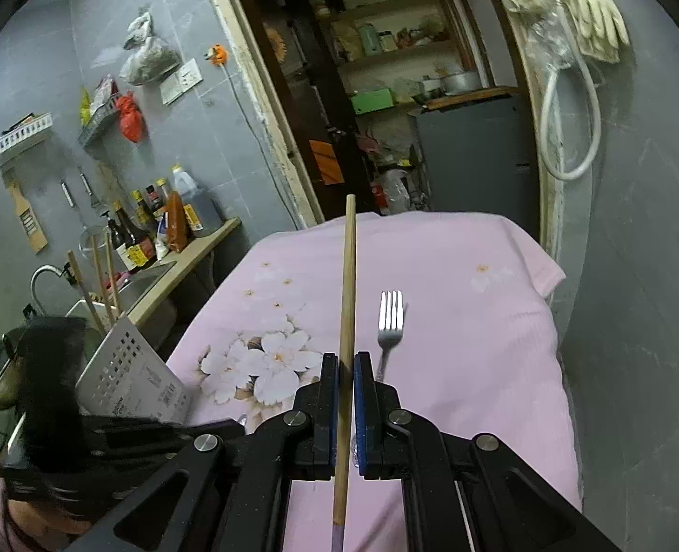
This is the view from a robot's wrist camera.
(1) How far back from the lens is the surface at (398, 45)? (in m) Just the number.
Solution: 1.37
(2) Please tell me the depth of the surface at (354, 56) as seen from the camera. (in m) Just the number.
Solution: 1.47
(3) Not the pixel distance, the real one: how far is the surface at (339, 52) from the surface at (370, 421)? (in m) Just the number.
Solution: 2.06
